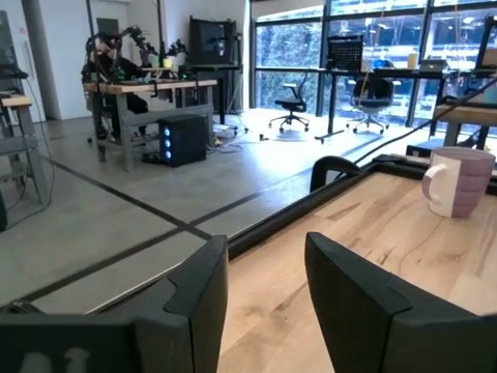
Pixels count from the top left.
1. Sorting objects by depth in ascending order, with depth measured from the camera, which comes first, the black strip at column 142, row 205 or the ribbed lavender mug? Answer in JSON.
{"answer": "the ribbed lavender mug"}
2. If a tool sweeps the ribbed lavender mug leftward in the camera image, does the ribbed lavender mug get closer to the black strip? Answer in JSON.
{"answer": "yes"}
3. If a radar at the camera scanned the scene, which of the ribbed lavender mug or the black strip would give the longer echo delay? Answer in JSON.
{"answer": "the black strip"}
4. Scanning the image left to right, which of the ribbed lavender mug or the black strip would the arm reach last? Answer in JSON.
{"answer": "the ribbed lavender mug"}
